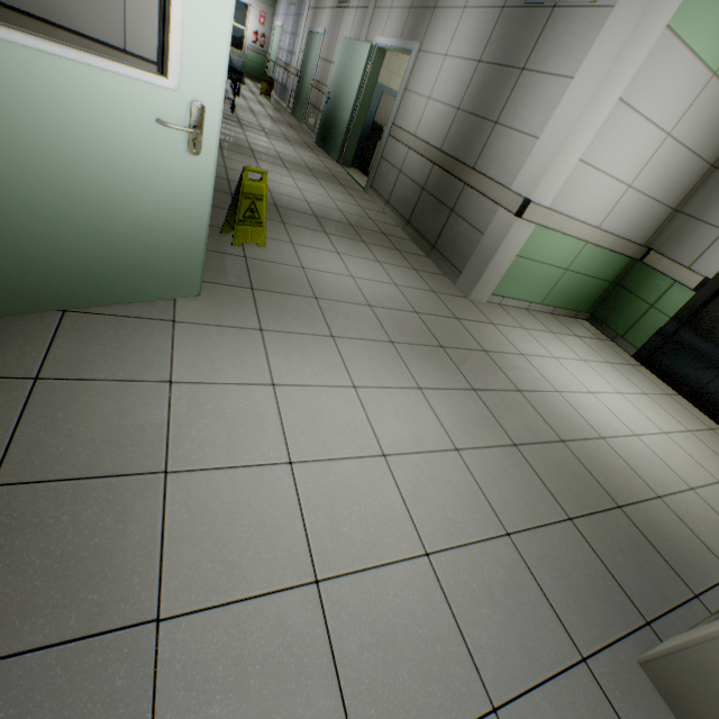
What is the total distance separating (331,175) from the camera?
662 cm

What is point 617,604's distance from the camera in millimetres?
1676

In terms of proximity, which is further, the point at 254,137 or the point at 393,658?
the point at 254,137

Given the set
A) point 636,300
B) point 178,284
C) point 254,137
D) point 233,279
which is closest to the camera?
point 178,284

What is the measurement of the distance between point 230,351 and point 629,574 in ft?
7.96

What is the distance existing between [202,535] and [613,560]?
203 cm

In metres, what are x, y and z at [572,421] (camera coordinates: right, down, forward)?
(1.68, 0.49, 2.83)

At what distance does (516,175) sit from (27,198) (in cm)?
387

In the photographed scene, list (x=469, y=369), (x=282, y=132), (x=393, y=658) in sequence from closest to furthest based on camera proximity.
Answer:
1. (x=393, y=658)
2. (x=469, y=369)
3. (x=282, y=132)

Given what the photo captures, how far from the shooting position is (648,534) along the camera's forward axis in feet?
7.00

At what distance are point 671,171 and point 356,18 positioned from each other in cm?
700

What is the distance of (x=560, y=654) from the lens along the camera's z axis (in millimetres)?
1406

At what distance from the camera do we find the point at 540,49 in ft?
11.4

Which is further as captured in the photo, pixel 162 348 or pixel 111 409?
pixel 162 348

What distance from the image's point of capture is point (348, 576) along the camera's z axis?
4.42ft

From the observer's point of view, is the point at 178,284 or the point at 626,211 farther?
the point at 626,211

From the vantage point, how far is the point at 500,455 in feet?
7.23

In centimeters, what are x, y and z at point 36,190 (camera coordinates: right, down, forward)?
(-131, -68, 145)

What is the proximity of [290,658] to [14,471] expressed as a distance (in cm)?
111

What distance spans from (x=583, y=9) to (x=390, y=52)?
4932 millimetres

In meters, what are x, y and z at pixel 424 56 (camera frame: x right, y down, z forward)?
(0.93, -4.38, 5.20)

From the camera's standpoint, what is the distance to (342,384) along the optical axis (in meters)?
2.18

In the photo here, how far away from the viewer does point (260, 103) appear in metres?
10.7
